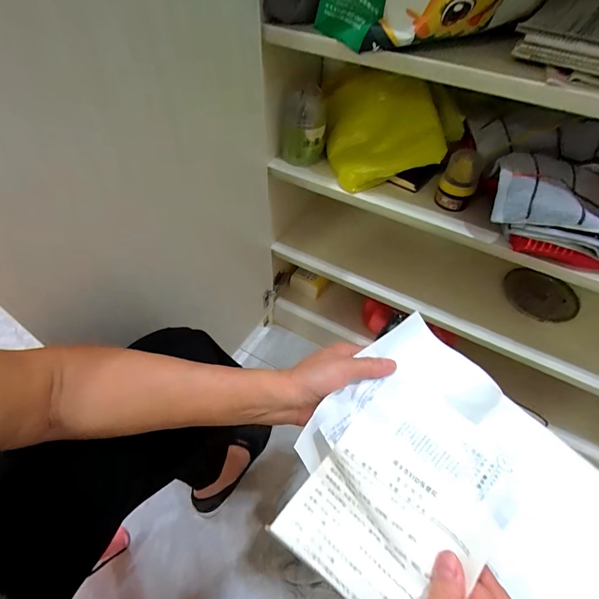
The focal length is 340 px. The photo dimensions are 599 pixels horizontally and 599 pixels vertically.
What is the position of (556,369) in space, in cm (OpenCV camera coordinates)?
(46.9, 12.7, 62.1)

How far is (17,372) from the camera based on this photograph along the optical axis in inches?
11.56

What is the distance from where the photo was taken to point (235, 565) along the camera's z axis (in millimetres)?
667

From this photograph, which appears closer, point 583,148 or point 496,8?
point 496,8

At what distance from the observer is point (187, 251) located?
73.1 cm

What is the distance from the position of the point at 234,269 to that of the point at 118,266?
24.2cm

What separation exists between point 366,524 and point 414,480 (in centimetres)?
5.2

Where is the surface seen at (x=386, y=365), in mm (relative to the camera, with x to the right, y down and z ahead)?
(89, 68, 349)

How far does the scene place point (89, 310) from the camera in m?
0.763

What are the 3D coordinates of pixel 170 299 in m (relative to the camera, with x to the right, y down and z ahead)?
(-0.305, -0.001, 0.807)

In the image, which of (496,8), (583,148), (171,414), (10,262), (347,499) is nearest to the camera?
(347,499)

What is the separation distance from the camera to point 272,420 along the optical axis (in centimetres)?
33.6

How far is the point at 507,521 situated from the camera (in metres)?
0.301

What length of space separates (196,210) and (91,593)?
72.6cm

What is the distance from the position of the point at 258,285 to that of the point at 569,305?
0.667 metres

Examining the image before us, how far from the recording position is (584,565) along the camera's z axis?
27.2 centimetres

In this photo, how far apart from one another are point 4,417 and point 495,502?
1.415 ft

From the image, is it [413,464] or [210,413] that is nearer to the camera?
[413,464]

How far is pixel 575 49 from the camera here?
0.363 m

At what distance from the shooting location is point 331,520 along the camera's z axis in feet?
0.906

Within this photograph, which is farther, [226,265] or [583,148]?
[226,265]

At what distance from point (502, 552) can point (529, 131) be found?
53.9 centimetres

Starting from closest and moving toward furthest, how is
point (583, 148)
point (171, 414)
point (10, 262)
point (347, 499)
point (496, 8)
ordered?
point (347, 499) < point (171, 414) < point (496, 8) < point (583, 148) < point (10, 262)
